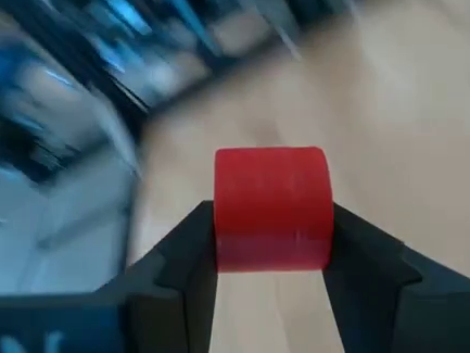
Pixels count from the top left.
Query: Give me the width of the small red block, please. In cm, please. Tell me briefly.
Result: Probably around 3.0 cm.
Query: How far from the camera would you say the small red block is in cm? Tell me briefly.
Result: Maybe 8.5 cm.
